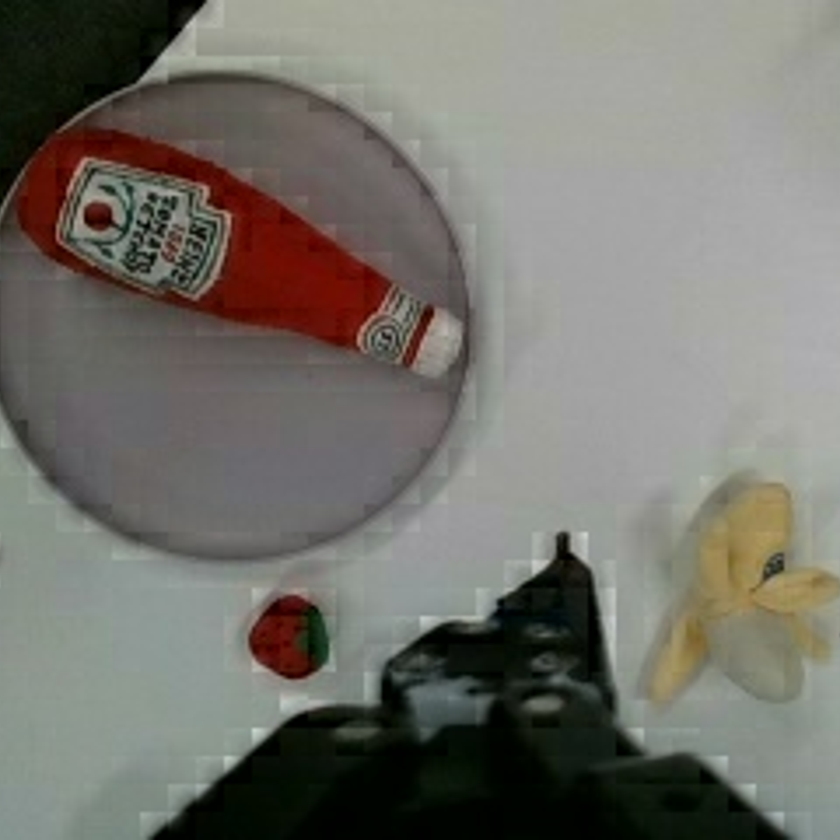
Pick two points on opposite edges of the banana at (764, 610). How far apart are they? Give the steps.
True size ≈ 6.7 cm
Edge pixels: (693, 585), (811, 627)
Size in the image = √((811 - 693)² + (627 - 585)²) = 125 px
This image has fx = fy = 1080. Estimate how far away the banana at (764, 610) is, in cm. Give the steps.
Distance = focal length × true size / size in the image = 1080 × 6.7 / 125 = 57.9 cm
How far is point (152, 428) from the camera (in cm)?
56.0
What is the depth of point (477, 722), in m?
0.109
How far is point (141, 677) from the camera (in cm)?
56.5
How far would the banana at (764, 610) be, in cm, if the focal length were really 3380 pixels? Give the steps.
Distance = focal length × true size / size in the image = 3380 × 6.7 / 125 = 181.2 cm
